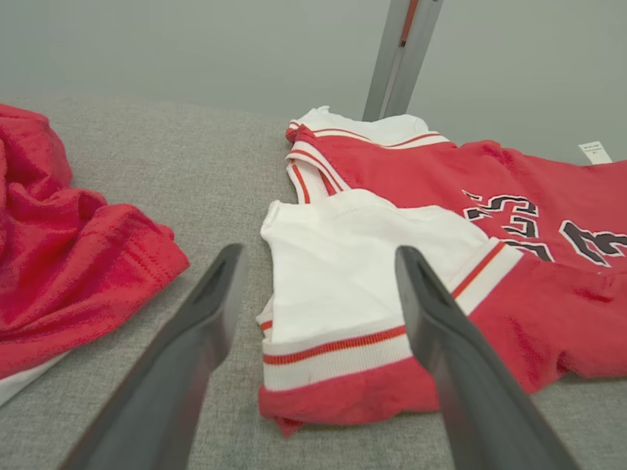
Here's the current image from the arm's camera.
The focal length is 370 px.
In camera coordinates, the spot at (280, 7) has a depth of 59.6 centimetres.
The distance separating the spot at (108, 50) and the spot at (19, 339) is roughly 64.3 centimetres.
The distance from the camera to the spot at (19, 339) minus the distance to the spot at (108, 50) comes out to -47.8 centimetres.
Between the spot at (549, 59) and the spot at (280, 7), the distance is 48.3 centimetres.
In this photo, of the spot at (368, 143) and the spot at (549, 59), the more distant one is the spot at (549, 59).
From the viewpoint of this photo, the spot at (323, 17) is 60.8 centimetres away.
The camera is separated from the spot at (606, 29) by 62.3 centimetres.
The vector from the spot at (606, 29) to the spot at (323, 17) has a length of 49.0 centimetres.
